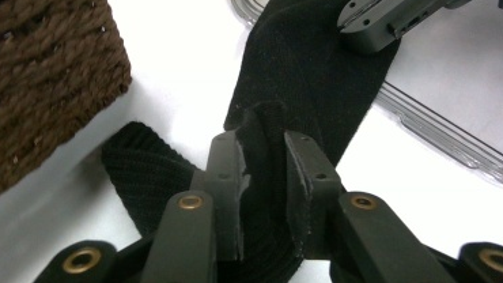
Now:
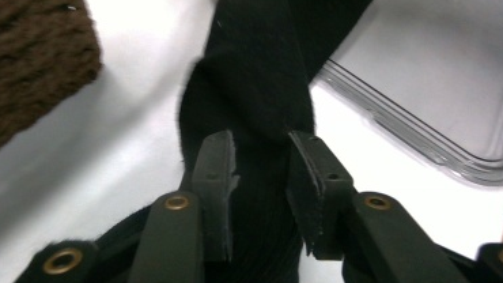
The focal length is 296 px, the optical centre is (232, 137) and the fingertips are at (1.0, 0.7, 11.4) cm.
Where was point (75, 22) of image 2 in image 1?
[107, 42]
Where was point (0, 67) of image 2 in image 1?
[43, 90]
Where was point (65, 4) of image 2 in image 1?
[98, 27]
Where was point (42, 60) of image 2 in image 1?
[78, 80]
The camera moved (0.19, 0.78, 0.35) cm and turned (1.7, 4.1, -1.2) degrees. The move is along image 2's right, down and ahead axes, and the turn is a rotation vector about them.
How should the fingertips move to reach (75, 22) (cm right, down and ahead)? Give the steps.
In image 1: (107, 42)
Lens distortion: small
Without the rotation = (107, 42) rotated by (-1.7, -4.1, 1.2) degrees = (85, 46)
Disparity in y = 46 - 22 = 24 px
Pixels from centre = 46 - 137 = -91 px
Depth = (focal length * move down - pixels from centre * move ahead) / disparity = (296 * 0.78 - (-91) * 0.35) / 24 = (230.88 - (-31.85)) / 24 = 262.73 / 24 = 10.9 cm
Right of the camera = (x - centre x) * depth / focal length = (75 - 232) * 10.9 / 296 = -5.8 cm
Down from the camera = (y - centre y) * depth / focal length = (22 - 137) * 10.9 / 296 = -4.2 cm
Offset = (right, down, depth) - fingertips = (-5.8, -4.2, 10.9) - (1.0, 0.7, 11.4) = (-6.8, -4.9, -0.5) cm
Between the fingers? no
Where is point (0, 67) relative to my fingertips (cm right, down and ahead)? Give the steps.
In image 1: (43, 90)
Lens distortion: small
Without the rotation = (43, 90) rotated by (-1.7, -4.1, 1.2) degrees = (14, 92)
Disparity in y = 92 - 67 = 25 px
Pixels from centre = 92 - 137 = -45 px
Depth = (focal length * move down - pixels from centre * move ahead) / disparity = (296 * 0.78 - (-45) * 0.35) / 25 = (230.88 - (-15.75)) / 25 = 246.63 / 25 = 9.9 cm
Right of the camera: about -7.9 cm
Down from the camera: about -2.4 cm
Offset = (right, down, depth) - fingertips = (-7.9, -2.4, 9.9) - (1.0, 0.7, 11.4) = (-8.9, -3.1, -1.5) cm
Between the fingers? no
